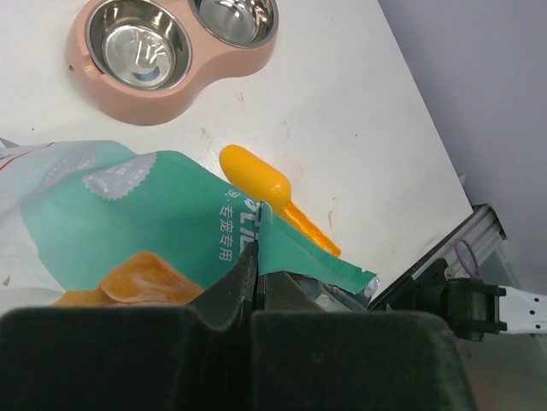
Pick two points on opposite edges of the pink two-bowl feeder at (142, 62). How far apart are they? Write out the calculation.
Actual span ≈ 27.0 cm
Opposite edges: (67, 62), (267, 62)
Span in pixels = 267 - 67 = 200 px
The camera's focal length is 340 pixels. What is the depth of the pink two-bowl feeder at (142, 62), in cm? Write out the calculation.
Distance from the camera = focal length * actual span / span in pixels = 340 * 27.0 / 200 = 45.9 cm
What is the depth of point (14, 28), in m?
0.385
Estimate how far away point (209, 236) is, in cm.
16.6
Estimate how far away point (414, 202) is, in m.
0.643
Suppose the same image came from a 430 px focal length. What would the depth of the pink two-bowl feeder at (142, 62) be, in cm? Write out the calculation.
Distance from the camera = focal length * actual span / span in pixels = 430 * 27.0 / 200 = 58.0 cm
